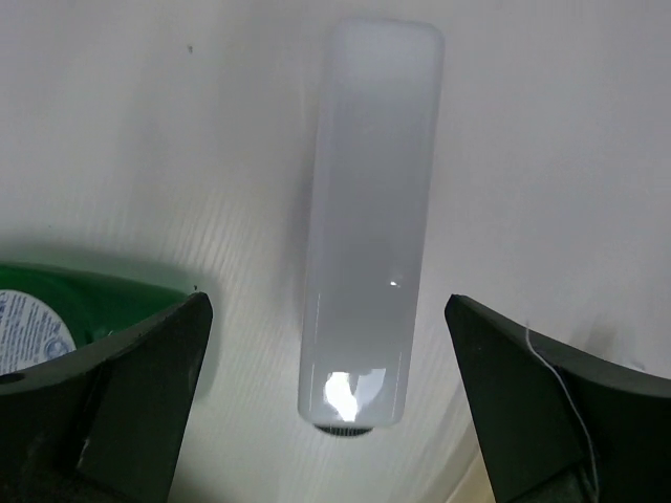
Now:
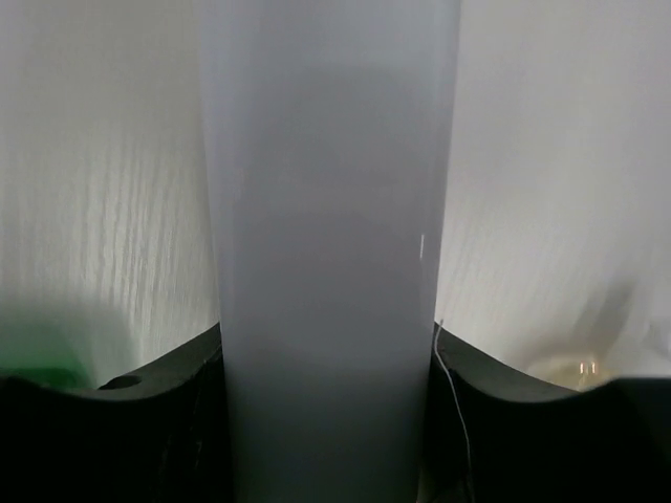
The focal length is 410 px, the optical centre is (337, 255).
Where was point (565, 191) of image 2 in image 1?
[546, 241]
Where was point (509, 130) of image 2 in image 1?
[501, 192]
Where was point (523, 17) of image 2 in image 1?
[513, 120]
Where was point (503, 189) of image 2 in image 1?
[496, 232]
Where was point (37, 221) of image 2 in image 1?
[194, 206]
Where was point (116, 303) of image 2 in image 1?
[224, 266]
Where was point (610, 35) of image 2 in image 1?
[578, 137]
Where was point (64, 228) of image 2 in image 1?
[207, 213]
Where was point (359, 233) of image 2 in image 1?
[371, 207]
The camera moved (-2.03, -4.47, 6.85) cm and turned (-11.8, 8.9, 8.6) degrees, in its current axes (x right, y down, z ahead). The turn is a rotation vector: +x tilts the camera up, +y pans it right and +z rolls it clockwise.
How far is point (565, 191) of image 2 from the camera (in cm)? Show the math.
Same point in image 1: (546, 241)
Lens distortion: small
Without the rotation = (546, 241) rotated by (11.8, -8.9, -8.6) degrees = (466, 132)
Shift in x = 466 - 565 = -99 px
Pixels from centre = 466 - 337 = 129 px
Depth = (focal length · move right - pixels from centre · move ahead) / shift = (410 · (-2.03) - 129 · 6.85) / (-99) = (-832.3 - 883.65) / (-99) = -1715.95 / (-99) = 17.3 cm
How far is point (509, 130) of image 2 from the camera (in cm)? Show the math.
Same point in image 1: (501, 192)
Lens distortion: small
Without the rotation = (501, 192) rotated by (11.8, -8.9, -8.6) degrees = (421, 87)
Shift in x = 421 - 509 = -88 px
Pixels from centre = 421 - 337 = 84 px
Depth = (focal length · move right - pixels from centre · move ahead) / shift = (410 · (-2.03) - 84 · 6.85) / (-88) = (-832.3 - 575.4) / (-88) = -1407.7 / (-88) = 16.0 cm
